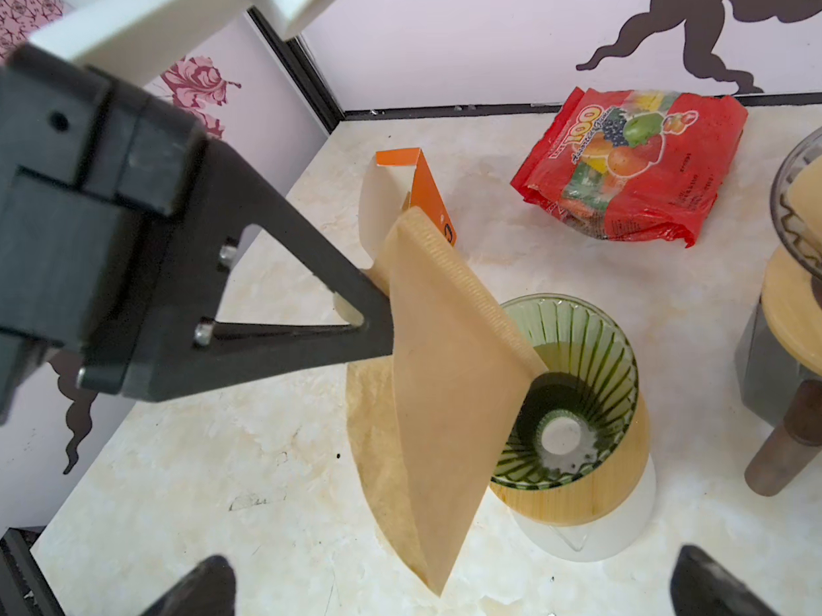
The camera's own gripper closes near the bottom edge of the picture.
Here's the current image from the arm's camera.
gripper advance to level with the coffee filter seen at column 447, row 391 ... 7.8 centimetres
